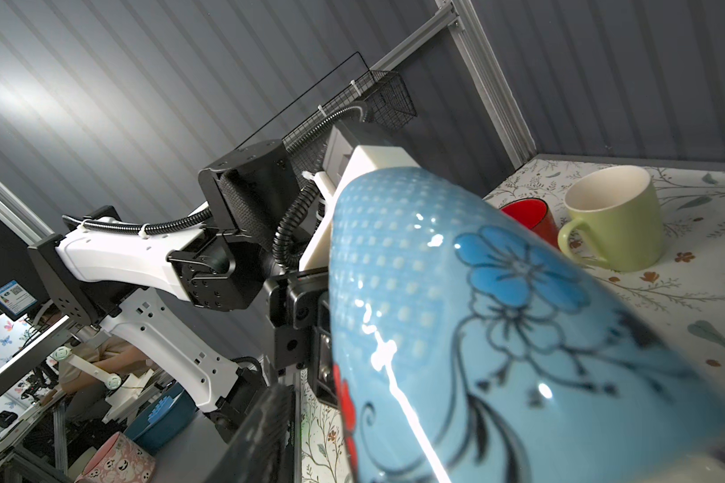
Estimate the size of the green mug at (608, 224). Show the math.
Physical size ≈ 12.3 cm
Edges: (603, 168), (614, 271)
Size in pixels = √((614 - 603)² + (271 - 168)²) = 104 px
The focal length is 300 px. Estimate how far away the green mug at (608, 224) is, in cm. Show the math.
Depth = focal length × physical size / size in pixels = 300 × 12.3 / 104 = 35.5 cm
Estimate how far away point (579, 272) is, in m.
0.065
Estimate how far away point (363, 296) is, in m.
0.077
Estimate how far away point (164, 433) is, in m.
0.750
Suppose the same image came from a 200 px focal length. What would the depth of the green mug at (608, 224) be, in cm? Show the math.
Depth = focal length × physical size / size in pixels = 200 × 12.3 / 104 = 23.7 cm
